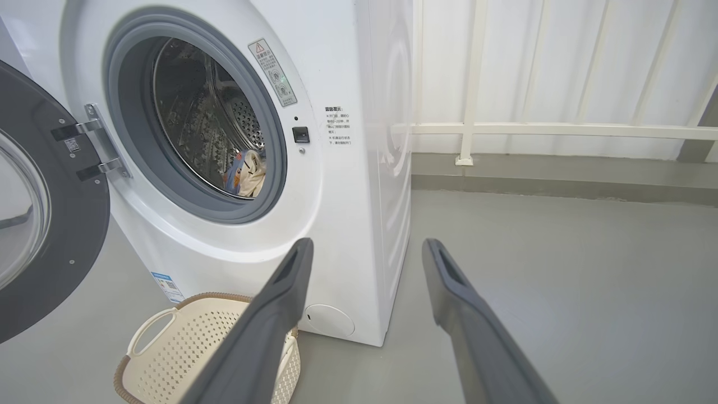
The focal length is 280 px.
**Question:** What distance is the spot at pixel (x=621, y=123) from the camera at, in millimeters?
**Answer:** Its depth is about 939 millimeters.

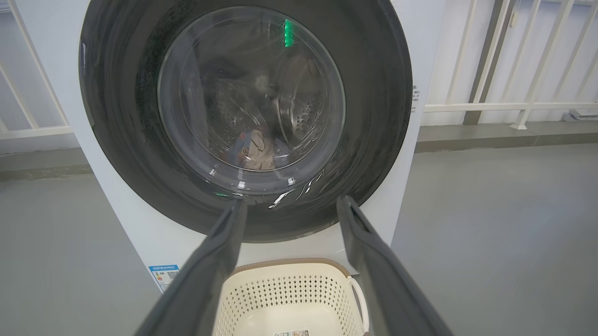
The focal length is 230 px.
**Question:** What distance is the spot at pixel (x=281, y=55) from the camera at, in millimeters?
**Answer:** Its depth is about 334 millimeters.

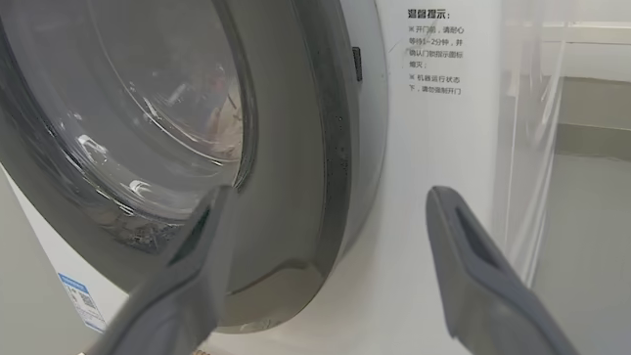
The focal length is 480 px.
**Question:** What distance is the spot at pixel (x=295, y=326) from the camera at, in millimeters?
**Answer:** Its depth is about 434 millimeters.

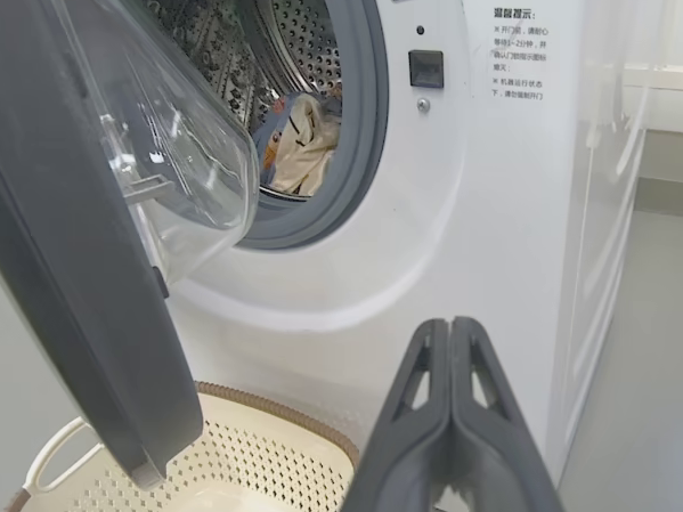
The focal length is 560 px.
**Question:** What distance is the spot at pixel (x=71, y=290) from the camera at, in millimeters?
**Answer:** Its depth is about 184 millimeters.

